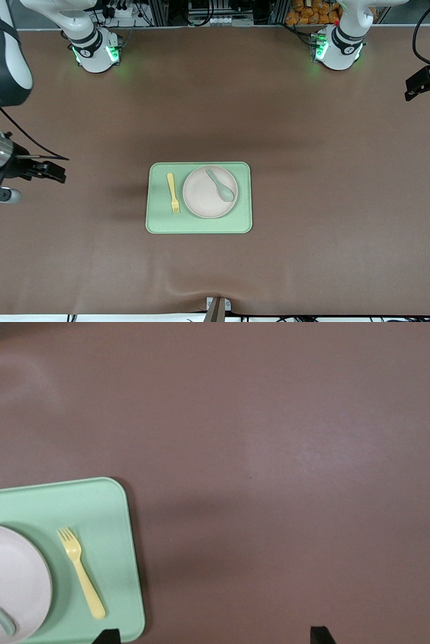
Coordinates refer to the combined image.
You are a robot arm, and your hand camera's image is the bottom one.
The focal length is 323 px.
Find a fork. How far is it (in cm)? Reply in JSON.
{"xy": [82, 571], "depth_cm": 51.2}
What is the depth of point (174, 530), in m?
0.501
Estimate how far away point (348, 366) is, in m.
0.457
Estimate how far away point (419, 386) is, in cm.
45.4
